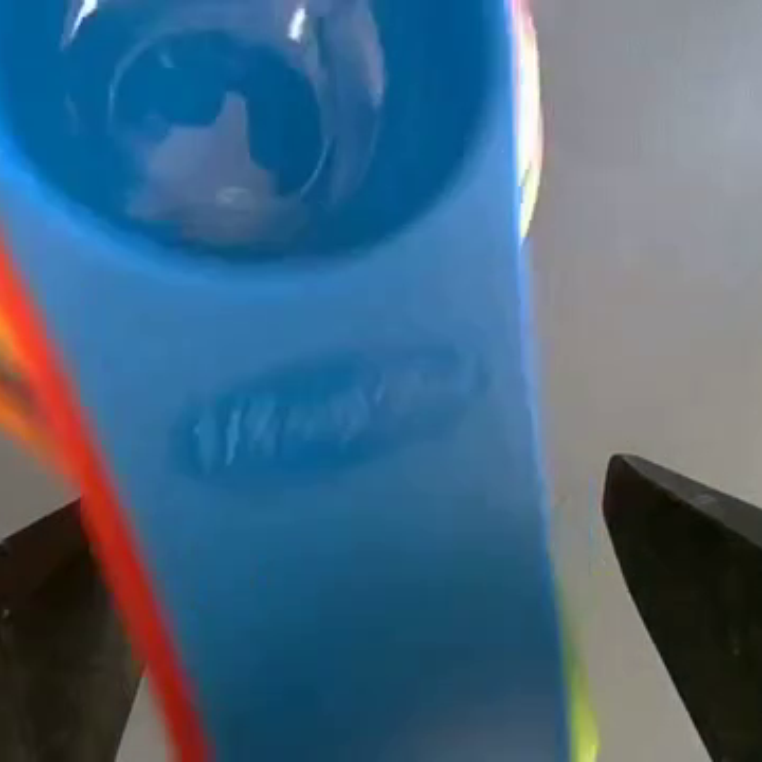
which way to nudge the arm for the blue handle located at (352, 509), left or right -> left
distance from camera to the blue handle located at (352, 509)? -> 0.065 m
